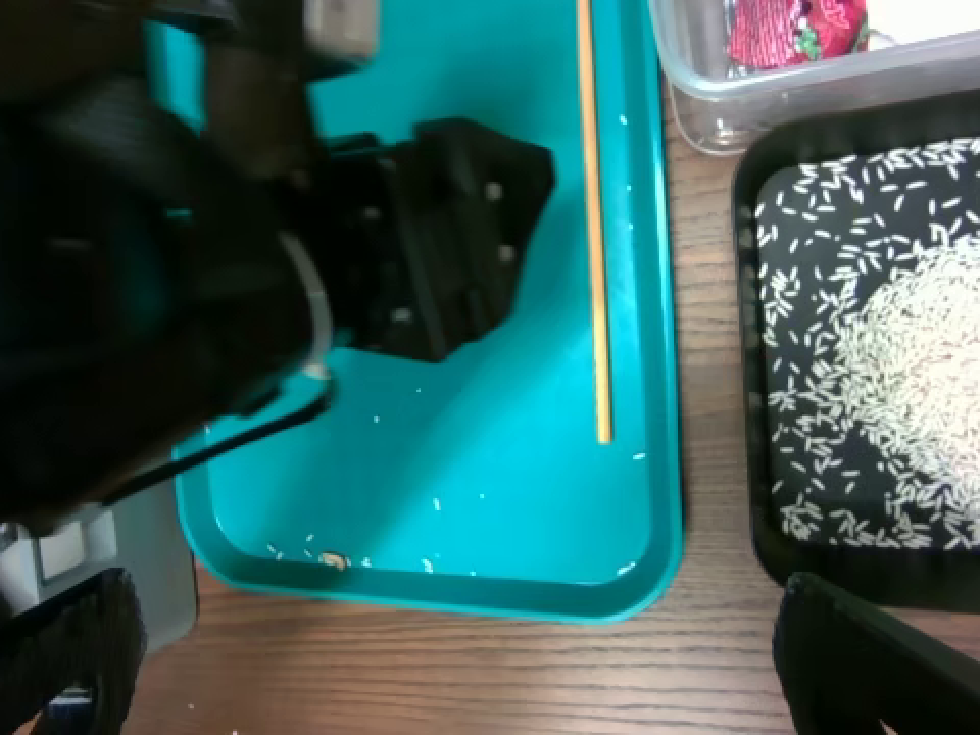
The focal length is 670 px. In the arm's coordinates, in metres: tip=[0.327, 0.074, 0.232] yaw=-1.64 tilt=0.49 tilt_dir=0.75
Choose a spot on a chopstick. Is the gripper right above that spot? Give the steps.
Chopstick: at (605, 350)
Spot straight below the gripper: (640, 393)
Offset right in the picture ≈ -0.016 m
Offset up in the picture ≈ 0.020 m
Picture right, in the arm's axes = (cos(yaw), sin(yaw)) = (cos(-1.64), sin(-1.64)) = (-0.069, -0.998)
Picture up, in the arm's axes = (-sin(yaw), cos(yaw)) = (0.998, -0.069)
Move = offset right · picture right + offset up · picture up = -0.016 · (-0.069, -0.998) + 0.020 · (0.998, -0.069) = (0.021, 0.015) m
New position = tip + move = (0.327, 0.074) + (0.021, 0.015) = (0.348, 0.089) m
Distance to move = √(0.021² + 0.015²) = 0.026 m
Lined up (within 0.02 m)? 0.026 ≥ 0.02, so no
